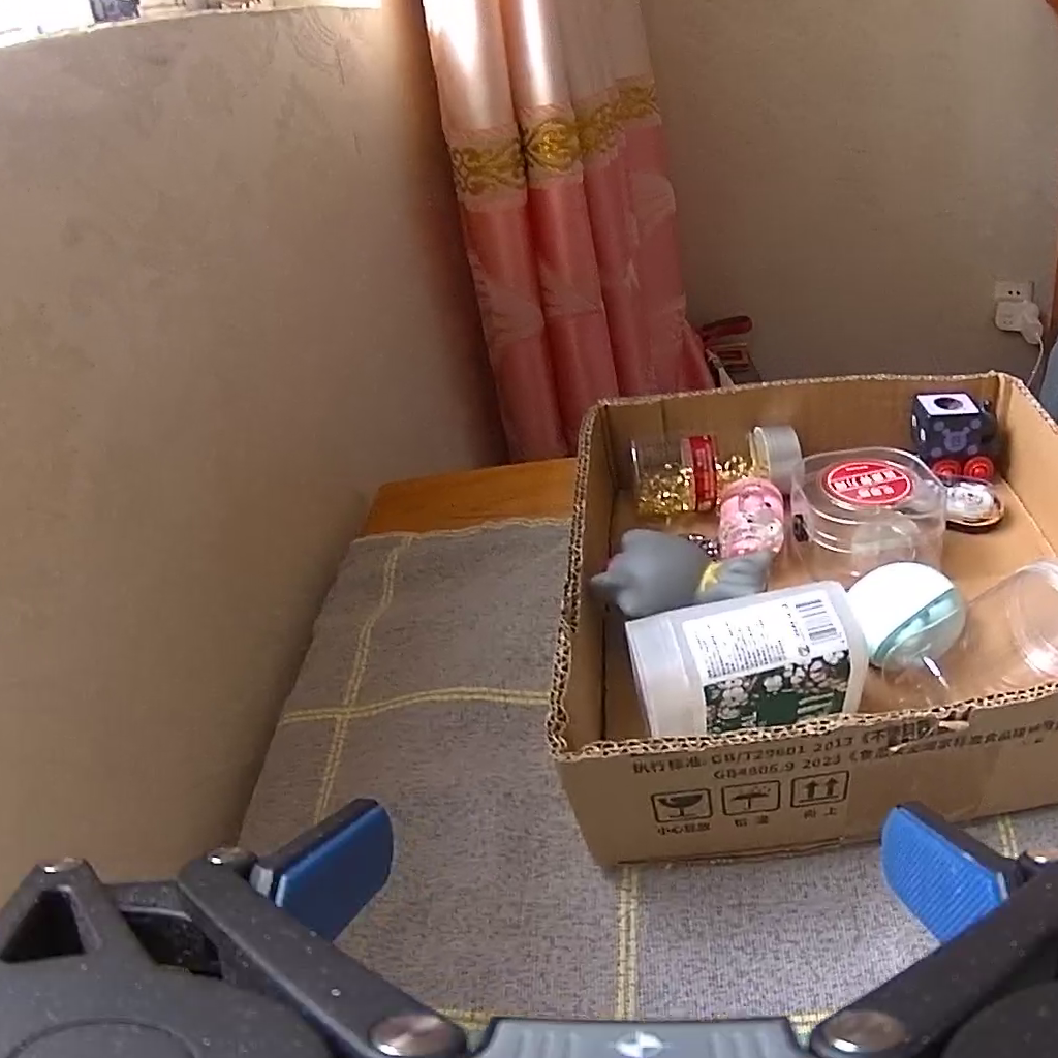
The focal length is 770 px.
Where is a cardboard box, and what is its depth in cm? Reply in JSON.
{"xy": [885, 780], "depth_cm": 25.8}
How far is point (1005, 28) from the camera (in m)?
0.914
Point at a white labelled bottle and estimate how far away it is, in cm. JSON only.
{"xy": [746, 672], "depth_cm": 26.5}
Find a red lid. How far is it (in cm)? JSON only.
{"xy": [870, 496], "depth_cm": 35.6}
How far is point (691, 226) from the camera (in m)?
1.248
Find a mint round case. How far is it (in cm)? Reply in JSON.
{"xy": [906, 615], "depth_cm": 32.0}
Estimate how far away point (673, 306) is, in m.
1.051
